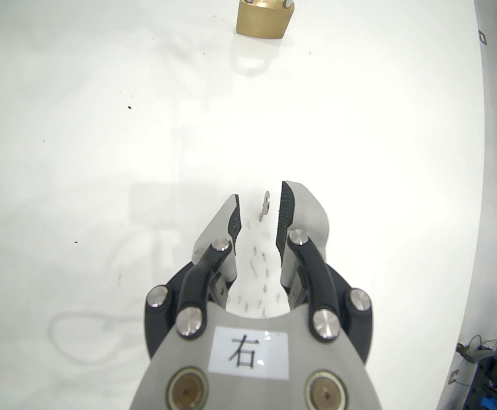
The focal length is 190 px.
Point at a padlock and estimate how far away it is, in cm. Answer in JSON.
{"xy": [265, 17], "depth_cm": 14.8}
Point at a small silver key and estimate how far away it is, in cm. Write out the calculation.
Pixel: (266, 206)
Opposite edges: (262, 218), (269, 192)
Apparent span = sqrt((269 - 262)^2 + (218 - 192)^2) = 27 px
Real span: about 2.4 cm
Distance from the camera = focal length * real span / apparent span = 190 * 2.4 / 27 = 16.9 cm
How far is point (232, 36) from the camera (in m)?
0.16
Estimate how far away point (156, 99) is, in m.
0.15
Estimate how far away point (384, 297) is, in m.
0.20
